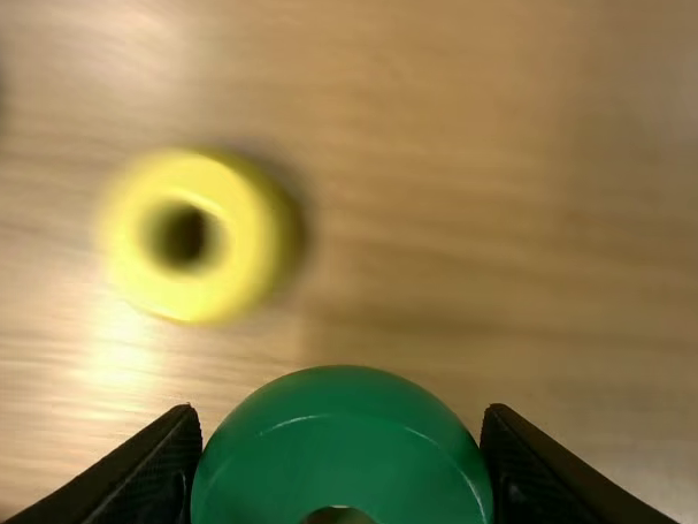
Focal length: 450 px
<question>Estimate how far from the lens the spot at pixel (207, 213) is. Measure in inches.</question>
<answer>4.6 in.</answer>
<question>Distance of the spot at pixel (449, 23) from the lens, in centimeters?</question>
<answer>12.7 cm.</answer>
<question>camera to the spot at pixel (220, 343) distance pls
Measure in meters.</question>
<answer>0.134 m.</answer>
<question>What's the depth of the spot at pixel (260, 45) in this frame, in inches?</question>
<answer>5.0 in.</answer>
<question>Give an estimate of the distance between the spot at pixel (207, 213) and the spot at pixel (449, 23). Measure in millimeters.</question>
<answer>86 mm.</answer>
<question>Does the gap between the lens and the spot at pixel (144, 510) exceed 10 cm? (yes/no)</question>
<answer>No.</answer>
